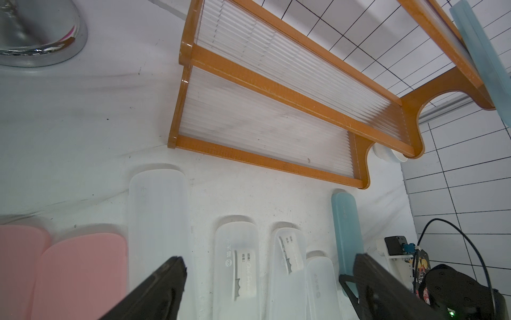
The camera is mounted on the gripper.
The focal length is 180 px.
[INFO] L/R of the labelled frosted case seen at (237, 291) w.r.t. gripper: Left
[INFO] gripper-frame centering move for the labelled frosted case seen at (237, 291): Left 4.2 centimeters, then down 21.8 centimeters
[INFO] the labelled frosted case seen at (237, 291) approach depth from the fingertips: 10.6 centimeters
